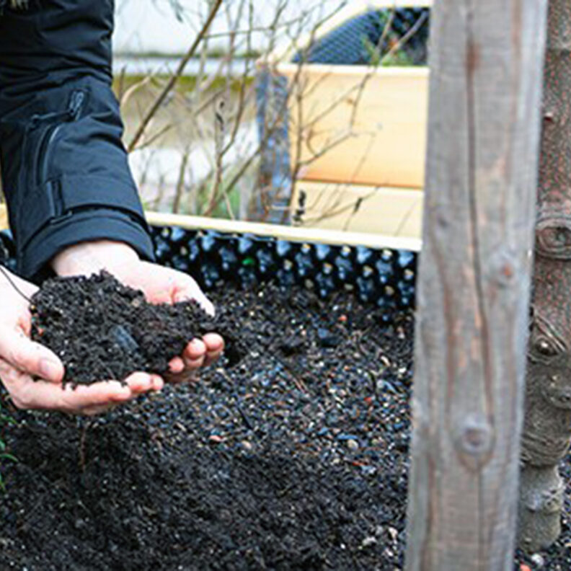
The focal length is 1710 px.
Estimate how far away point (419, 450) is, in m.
1.30
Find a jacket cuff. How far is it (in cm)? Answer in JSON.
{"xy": [79, 234], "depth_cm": 182.2}
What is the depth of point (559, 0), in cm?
156.8
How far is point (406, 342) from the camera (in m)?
2.11
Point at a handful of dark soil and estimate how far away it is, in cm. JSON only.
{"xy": [117, 328], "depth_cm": 163.5}
